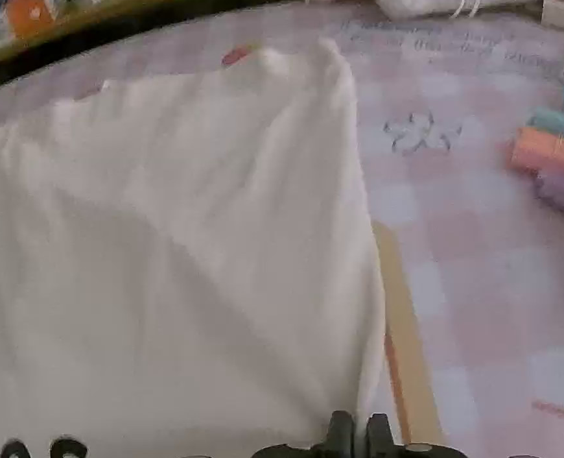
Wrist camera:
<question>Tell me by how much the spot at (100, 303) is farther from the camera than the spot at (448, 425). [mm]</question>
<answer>approx. 57 millimetres</answer>
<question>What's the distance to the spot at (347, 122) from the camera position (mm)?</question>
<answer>approx. 263 millimetres</answer>
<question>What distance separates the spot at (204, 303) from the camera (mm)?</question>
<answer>approx. 202 millimetres</answer>
